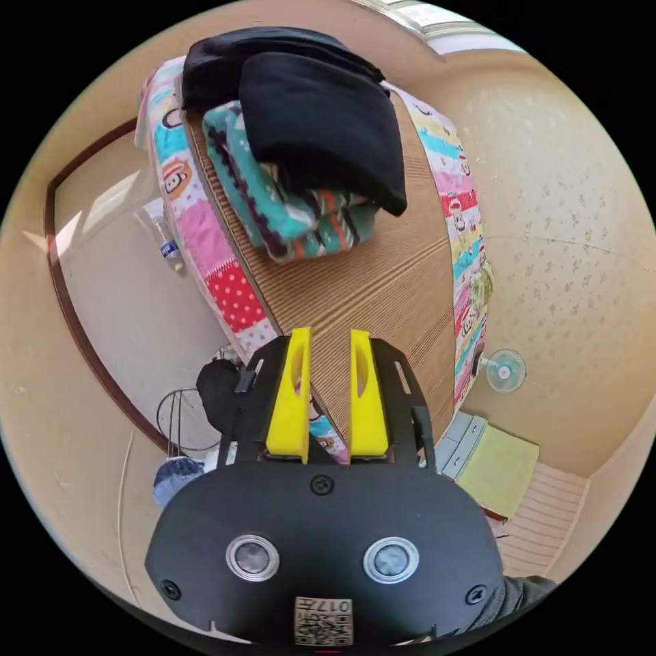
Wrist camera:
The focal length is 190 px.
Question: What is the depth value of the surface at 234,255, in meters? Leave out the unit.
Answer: 0.330

